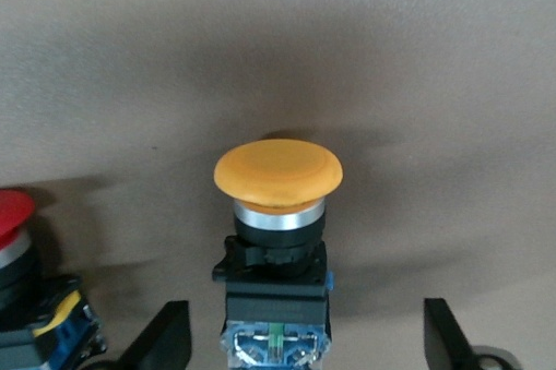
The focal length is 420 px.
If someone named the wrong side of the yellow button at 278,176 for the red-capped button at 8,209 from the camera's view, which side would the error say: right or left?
right
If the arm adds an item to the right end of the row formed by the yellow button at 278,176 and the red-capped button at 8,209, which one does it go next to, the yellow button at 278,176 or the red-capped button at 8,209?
the yellow button
